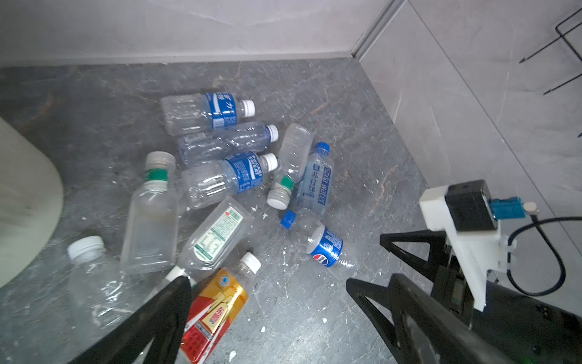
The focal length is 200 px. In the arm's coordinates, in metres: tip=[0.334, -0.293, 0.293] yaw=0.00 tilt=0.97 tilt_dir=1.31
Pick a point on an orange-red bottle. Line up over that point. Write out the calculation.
Orange-red bottle: pixel (217, 308)
Going straight down, the gripper lands at: (232, 282)
Error right in the picture ~ -0.017 m
Error up in the picture ~ -0.027 m
Picture right, in the arm's axes = (cos(yaw), sin(yaw)) = (cos(0.00), sin(0.00)) = (1.000, 0.000)
Picture up, in the arm's axes = (-sin(yaw), cos(yaw)) = (0.000, 1.000)
Move = error right * picture right + error up * picture up = -0.017 * (1.000, 0.000) + (-0.027) * (0.000, 1.000) = (-0.017, -0.027) m
New position = tip + move = (0.334, -0.293) + (-0.017, -0.027) = (0.317, -0.320) m
Length of the move = sqrt((-0.017)**2 + (-0.027)**2) = 0.032 m
Lined up to begin with (within 0.02 m)? 0.032 >= 0.02, so no
